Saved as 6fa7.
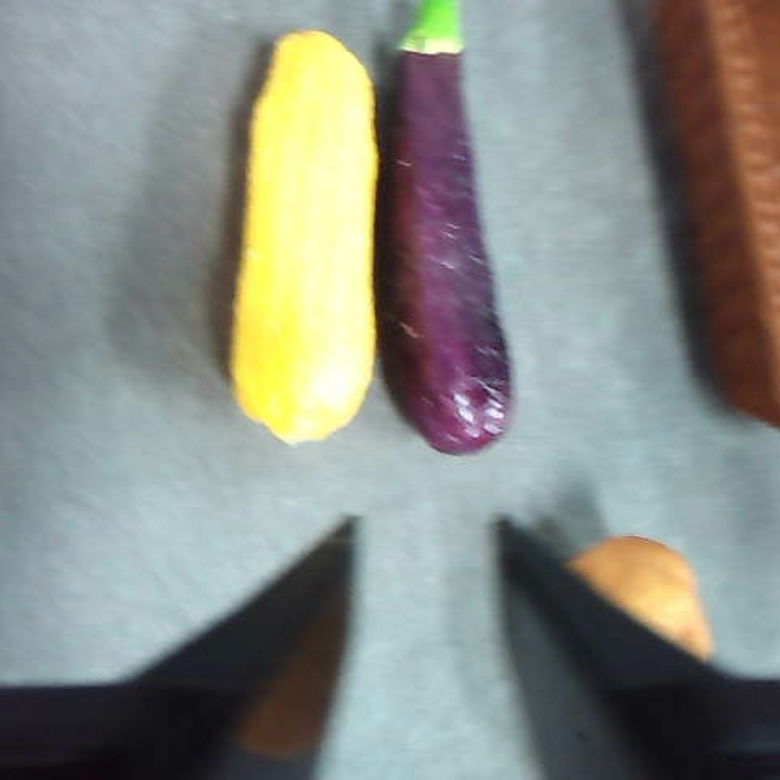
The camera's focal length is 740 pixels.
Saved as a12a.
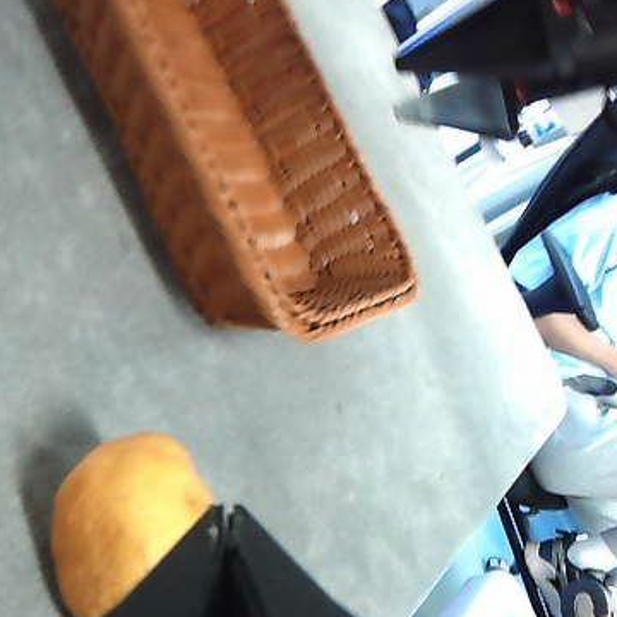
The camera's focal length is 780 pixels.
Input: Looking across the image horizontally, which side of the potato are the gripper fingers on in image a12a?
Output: Right.
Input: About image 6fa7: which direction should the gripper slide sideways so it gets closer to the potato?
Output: Right.
